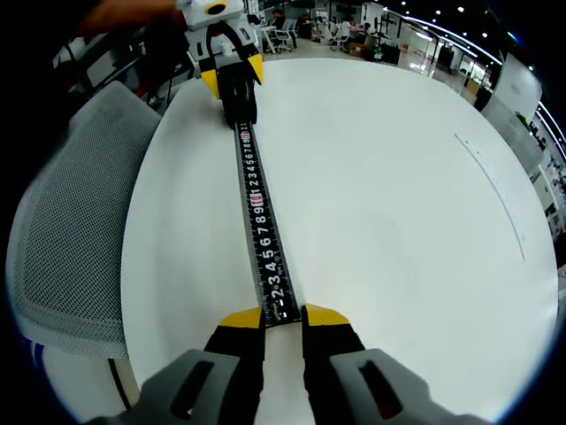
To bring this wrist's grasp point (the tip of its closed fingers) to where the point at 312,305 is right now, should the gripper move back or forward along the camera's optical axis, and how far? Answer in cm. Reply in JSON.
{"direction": "back", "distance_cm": 1.9}

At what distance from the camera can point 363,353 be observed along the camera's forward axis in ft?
0.179

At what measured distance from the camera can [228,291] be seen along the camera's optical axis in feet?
0.454

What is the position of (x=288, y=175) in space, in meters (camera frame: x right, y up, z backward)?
(0.003, 0.045, -0.190)

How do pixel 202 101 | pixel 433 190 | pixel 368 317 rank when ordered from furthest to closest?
pixel 202 101 > pixel 433 190 > pixel 368 317

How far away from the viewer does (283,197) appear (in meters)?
0.177

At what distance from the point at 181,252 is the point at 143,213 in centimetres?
8.6

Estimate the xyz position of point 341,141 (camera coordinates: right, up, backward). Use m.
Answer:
(0.071, 0.098, -0.215)

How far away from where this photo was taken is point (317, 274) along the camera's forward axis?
14.3 cm

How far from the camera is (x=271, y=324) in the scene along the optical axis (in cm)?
10.8

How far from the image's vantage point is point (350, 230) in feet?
0.521

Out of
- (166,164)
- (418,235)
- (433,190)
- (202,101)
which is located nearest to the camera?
(418,235)

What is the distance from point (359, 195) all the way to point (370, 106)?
0.213 m

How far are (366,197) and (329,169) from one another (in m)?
0.050

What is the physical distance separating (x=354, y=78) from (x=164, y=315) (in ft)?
1.818

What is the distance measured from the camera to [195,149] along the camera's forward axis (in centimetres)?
22.3

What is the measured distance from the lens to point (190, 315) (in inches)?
5.04

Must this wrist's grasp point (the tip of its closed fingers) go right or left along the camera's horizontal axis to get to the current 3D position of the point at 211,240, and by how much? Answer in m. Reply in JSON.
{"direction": "left", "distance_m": 0.071}

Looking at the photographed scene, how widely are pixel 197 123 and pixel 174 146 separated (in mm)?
59

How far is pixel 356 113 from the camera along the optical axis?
25.0 centimetres

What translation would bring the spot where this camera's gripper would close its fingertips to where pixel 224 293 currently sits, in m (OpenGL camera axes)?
(-0.054, 0.001, -0.012)

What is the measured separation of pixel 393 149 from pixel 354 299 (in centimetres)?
19.8

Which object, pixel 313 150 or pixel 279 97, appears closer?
pixel 313 150

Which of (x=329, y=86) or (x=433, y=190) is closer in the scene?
(x=433, y=190)

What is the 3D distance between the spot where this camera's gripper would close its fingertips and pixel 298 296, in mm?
11

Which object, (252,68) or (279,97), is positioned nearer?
(252,68)

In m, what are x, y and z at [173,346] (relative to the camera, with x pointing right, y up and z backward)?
(-0.098, -0.112, -0.113)
